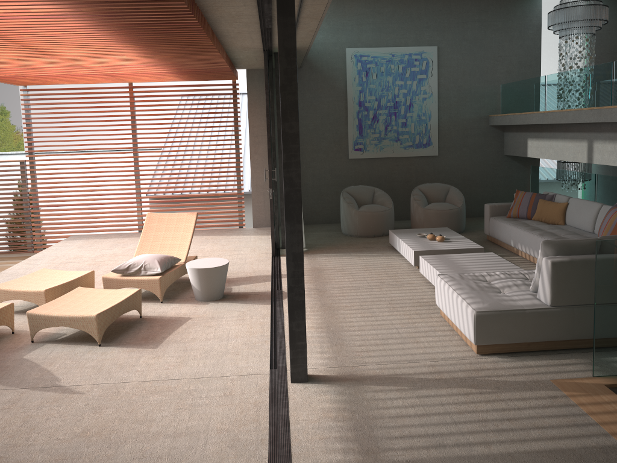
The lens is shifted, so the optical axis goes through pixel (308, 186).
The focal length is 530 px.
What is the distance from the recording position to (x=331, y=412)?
3402 millimetres

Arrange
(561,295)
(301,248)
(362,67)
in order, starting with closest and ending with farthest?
(301,248)
(561,295)
(362,67)

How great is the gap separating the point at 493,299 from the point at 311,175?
20.0ft

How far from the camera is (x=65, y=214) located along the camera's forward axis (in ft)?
32.6

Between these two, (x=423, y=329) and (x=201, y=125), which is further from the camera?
(x=201, y=125)

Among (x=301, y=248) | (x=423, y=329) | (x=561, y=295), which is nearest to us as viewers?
(x=301, y=248)

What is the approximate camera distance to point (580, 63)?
10357 millimetres

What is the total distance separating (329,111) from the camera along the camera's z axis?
10.0m

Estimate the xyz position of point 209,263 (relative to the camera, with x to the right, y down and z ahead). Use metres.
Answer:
(-1.09, 0.84, 5.84)

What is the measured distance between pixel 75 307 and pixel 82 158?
5.63 metres

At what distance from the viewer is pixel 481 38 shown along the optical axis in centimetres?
1005

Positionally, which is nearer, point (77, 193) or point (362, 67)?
point (362, 67)

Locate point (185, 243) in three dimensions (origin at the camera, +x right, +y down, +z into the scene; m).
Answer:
(-1.51, 0.70, 6.51)

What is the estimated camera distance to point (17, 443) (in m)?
3.20

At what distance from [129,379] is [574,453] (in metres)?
3.00

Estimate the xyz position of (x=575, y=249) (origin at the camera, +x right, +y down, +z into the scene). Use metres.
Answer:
(2.11, 0.50, 4.20)

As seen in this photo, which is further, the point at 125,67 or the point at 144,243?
the point at 125,67

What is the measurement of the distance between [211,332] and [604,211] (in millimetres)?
4905

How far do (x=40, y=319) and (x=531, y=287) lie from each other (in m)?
4.25

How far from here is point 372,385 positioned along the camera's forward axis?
3.74m

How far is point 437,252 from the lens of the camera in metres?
6.70

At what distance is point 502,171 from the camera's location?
10345mm

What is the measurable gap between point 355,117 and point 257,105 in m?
1.85
